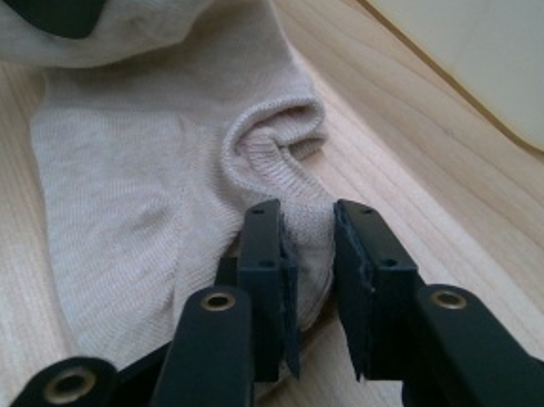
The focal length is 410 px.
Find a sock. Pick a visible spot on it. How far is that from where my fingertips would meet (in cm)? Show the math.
Where the fingertips would meet: pixel (304, 230), depth ≈ 11.2 cm
Sock: pixel (177, 129), depth ≈ 12.0 cm
Forward = object depth - fingertip depth = 12.0 - 11.2 = 0.8 cm
Right of the fingertips ≈ -3.7 cm
Down from the fingertips ≈ -2.9 cm
Straight-line distance = √(forward² + right² + down²) = √(0.8² + (-3.7)² + (-2.9)²) = 4.8 cm
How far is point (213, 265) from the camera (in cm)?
9.6
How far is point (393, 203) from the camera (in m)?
0.13
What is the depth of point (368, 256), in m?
0.07
